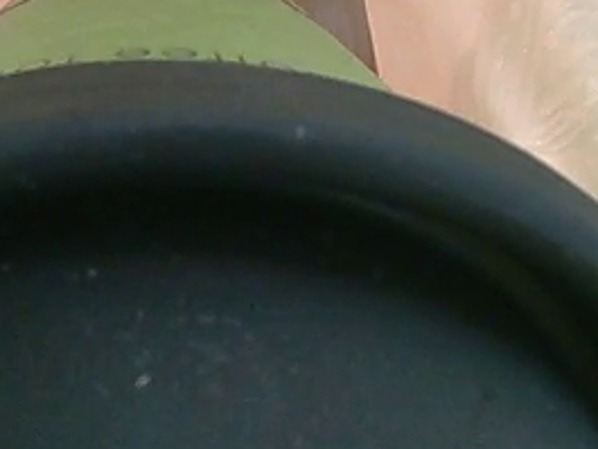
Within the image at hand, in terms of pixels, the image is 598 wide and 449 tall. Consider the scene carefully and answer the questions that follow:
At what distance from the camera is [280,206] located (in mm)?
63

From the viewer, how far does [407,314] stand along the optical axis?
0.206ft

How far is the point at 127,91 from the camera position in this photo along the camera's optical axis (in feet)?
0.19

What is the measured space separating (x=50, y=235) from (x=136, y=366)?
12 millimetres

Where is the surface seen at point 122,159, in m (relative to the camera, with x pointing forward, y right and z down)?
(0.057, -0.011, -0.004)

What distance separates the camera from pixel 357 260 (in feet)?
0.21

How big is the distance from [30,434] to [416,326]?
2.7cm

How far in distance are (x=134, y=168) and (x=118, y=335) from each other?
1.1 cm

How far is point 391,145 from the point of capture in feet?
0.20

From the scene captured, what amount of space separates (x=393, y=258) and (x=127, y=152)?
0.02m

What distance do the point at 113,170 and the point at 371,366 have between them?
21 millimetres

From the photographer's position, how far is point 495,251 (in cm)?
6.8

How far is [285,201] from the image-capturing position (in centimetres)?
6.2

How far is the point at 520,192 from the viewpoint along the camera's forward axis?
2.55 inches

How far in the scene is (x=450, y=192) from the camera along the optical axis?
0.207 ft

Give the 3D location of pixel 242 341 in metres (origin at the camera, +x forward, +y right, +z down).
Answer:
(0.056, -0.004, 0.007)

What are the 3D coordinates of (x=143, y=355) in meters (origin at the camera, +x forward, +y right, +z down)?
(0.054, -0.009, 0.008)
